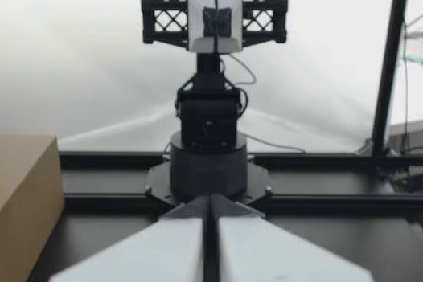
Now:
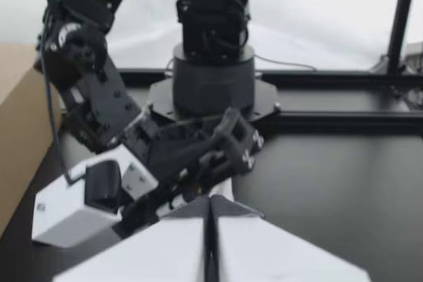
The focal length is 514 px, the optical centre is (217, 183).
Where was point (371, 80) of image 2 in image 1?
[358, 162]
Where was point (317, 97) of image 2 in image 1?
[307, 179]
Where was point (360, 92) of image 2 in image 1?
[347, 175]
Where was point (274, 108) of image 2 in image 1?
[266, 191]
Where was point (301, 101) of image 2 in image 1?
[292, 183]
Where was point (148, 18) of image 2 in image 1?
[147, 104]
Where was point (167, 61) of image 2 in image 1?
[165, 144]
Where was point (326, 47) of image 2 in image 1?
[315, 130]
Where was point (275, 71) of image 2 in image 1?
[267, 154]
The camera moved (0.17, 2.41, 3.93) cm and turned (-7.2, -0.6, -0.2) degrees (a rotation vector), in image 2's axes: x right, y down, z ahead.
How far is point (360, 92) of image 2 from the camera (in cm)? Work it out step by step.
In image 1: (347, 175)
Lens distortion: small
With the camera's turn undone = (347, 175) rotated by (7.2, 0.6, 0.2) degrees = (354, 110)
Parallax in y = 110 - 92 = 18 px
Pixels from centre = 110 - 183 = -73 px
Depth = (focal length * move down - pixels from centre * move ahead) / parallax = (514 * 2.41 - (-73) * 3.93) / 18 = (1238.74 - (-286.89)) / 18 = 1525.63 / 18 = 84.8 cm
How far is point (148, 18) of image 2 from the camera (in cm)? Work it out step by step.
In image 1: (147, 104)
Lens distortion: small
With the camera's turn undone = (147, 104) rotated by (7.2, 0.6, 0.2) degrees = (151, 36)
Parallax in y = 36 - 18 = 18 px
Pixels from centre = 36 - 183 = -147 px
Depth = (focal length * move down - pixels from centre * move ahead) / parallax = (514 * 2.41 - (-147) * 3.93) / 18 = (1238.74 - (-577.71)) / 18 = 1816.45 / 18 = 100.9 cm
